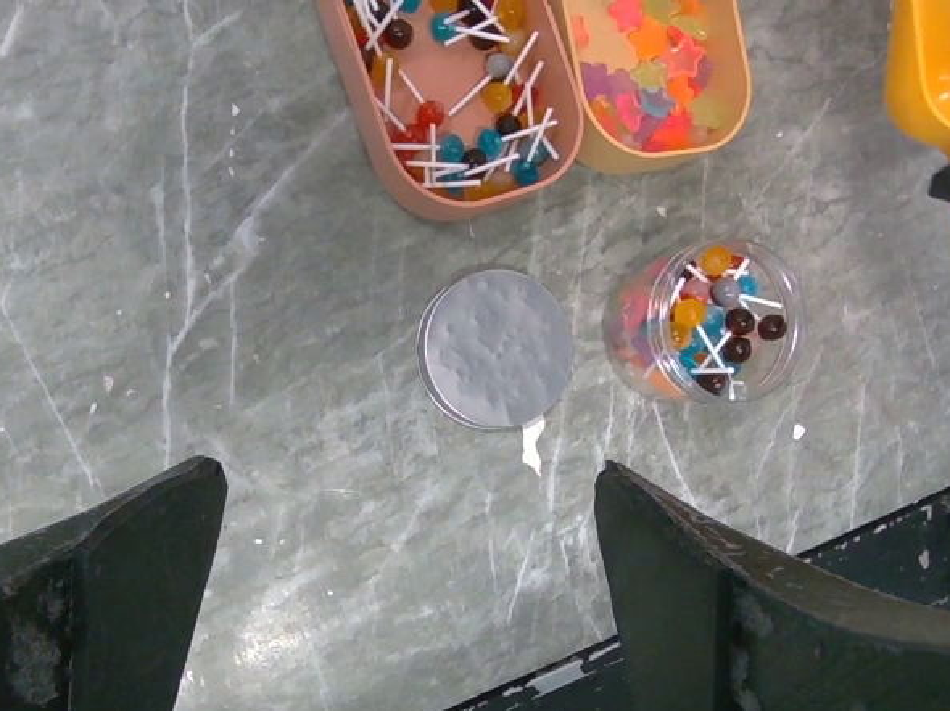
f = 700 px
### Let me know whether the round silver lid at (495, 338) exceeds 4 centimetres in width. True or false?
True

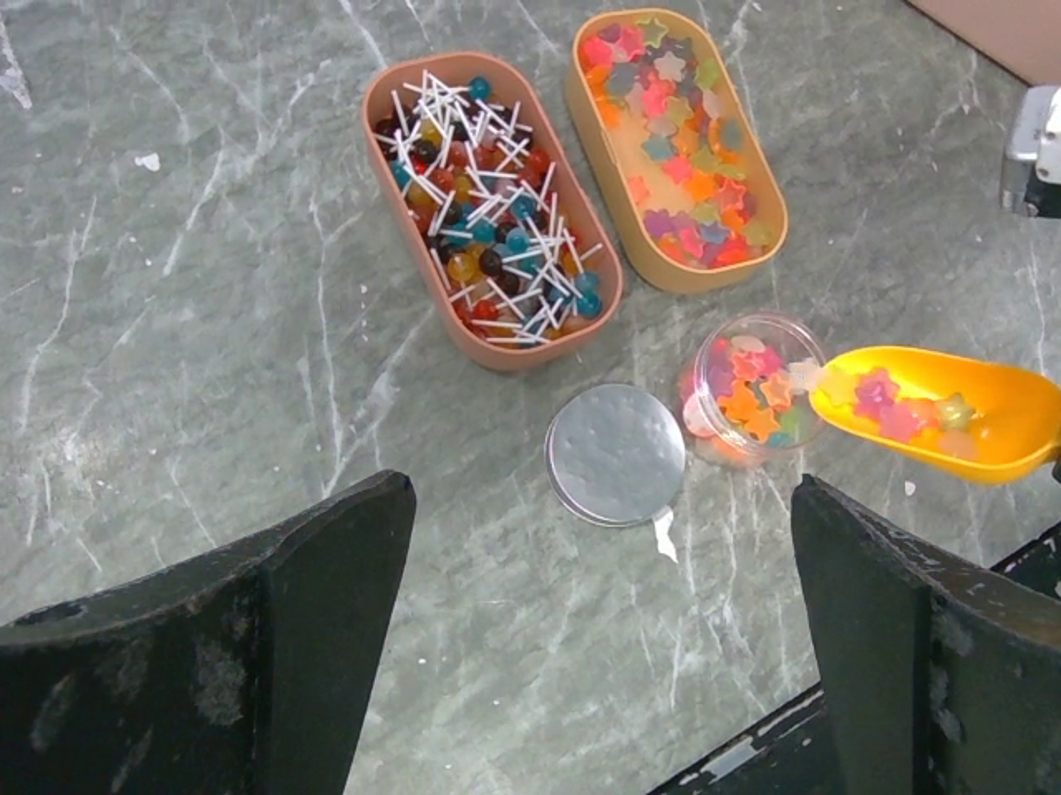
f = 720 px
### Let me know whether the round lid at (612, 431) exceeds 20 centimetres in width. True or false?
False

